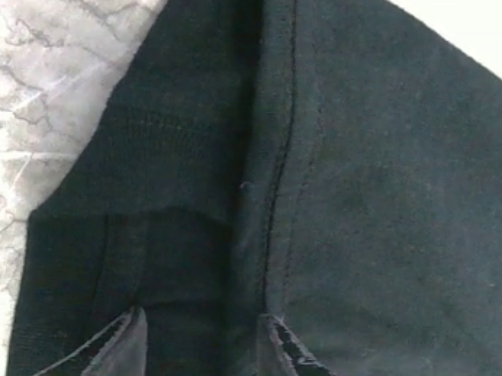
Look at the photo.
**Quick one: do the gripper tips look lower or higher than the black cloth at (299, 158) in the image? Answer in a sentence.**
In the image, the gripper tips appear lower than the black cloth at (299, 158).

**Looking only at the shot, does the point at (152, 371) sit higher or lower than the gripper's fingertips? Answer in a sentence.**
The point at (152, 371) is lower in the shot.

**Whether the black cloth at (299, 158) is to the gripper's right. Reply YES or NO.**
YES

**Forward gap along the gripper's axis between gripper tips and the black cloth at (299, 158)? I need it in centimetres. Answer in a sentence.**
The forward distance from the fingertips along the gripper's pointing direction to the black cloth at (299, 158) is 1.9 cm.

